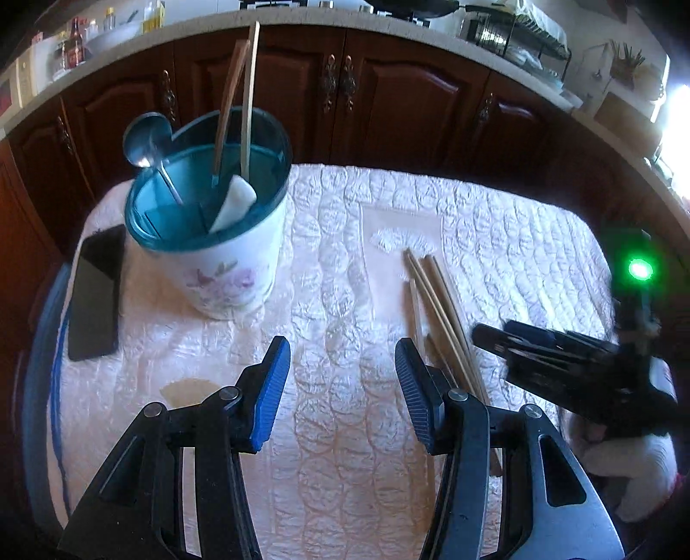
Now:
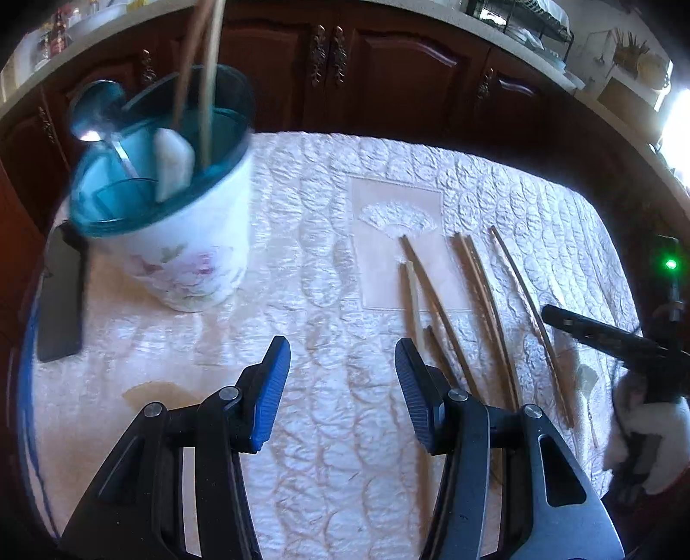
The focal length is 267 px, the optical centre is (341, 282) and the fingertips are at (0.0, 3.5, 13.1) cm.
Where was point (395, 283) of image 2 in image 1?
[400, 298]
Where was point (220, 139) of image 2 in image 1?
[258, 173]
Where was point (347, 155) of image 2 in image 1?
[359, 186]
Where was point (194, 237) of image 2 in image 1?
[243, 257]
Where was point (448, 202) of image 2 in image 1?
[447, 227]
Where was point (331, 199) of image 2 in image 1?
[345, 225]
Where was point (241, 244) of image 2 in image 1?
[274, 263]
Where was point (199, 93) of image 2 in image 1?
[240, 134]
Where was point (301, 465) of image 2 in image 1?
[321, 448]
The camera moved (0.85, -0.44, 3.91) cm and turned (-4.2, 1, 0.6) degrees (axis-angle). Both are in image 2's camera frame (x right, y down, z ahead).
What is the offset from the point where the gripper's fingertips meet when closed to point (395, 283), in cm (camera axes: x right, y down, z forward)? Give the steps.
In image 1: (400, 298)
Lens distortion: small
Corrected for the turn = (400, 298) rotated by (4.2, -1, -0.6) degrees = (395, 278)
Disparity in y = 278 - 283 = -5 px, too small to triangulate
Estimated depth ≈ 21.6 cm
Right of the camera = (x - centre x) × depth / focal length = (395 - 341) × 21.6 / 267 = 4.4 cm
Down from the camera = (y - centre y) × depth / focal length = (283 - 282) × 21.6 / 267 = 0.1 cm
Offset = (right, down, depth) - fingertips = (4.4, 0.1, 21.6) - (0.0, 3.5, 13.1) = (4.4, -3.4, 8.5) cm
Would the fingertips close on that exact spot? no
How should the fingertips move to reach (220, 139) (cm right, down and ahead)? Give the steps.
In image 1: (258, 173)
Lens distortion: too large to triangulate
Estimated depth ≈ 13.6 cm
Right of the camera ≈ -7.5 cm
Down from the camera ≈ -8.9 cm
Offset = (right, down, depth) - fingertips = (-7.5, -8.9, 13.6) - (0.0, 3.5, 13.1) = (-7.5, -12.4, 0.5) cm
Would the fingertips close on that exact spot? no
